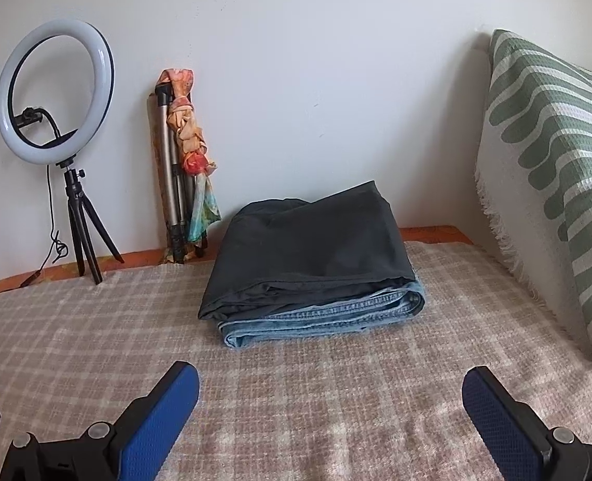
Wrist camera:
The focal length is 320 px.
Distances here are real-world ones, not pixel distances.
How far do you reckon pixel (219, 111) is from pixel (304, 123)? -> 14.6 centimetres.
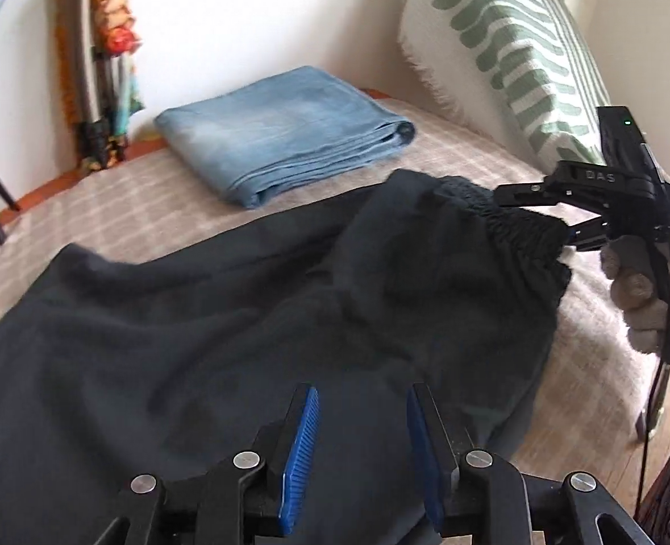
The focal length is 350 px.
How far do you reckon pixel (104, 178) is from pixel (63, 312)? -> 23.5 centimetres.
